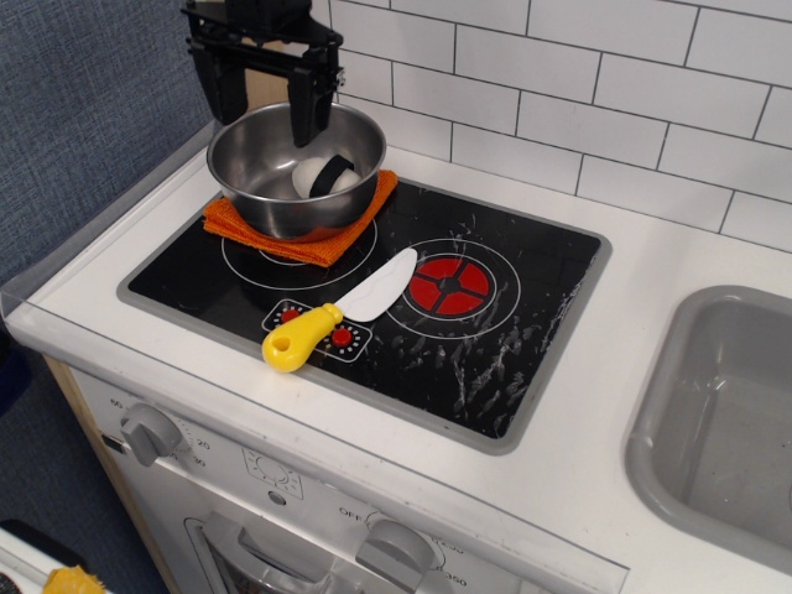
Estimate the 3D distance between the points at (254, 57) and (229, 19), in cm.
2.5
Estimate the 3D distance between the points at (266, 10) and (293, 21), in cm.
2.3
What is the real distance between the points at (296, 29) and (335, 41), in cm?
2.7
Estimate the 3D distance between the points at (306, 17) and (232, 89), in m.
0.069
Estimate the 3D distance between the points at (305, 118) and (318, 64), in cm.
3.1
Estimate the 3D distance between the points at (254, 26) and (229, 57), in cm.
3.7
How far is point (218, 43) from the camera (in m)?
0.438
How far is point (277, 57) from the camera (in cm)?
42.6
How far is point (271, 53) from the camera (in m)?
0.429
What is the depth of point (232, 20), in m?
0.411
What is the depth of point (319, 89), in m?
0.421
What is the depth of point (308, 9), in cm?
43.1
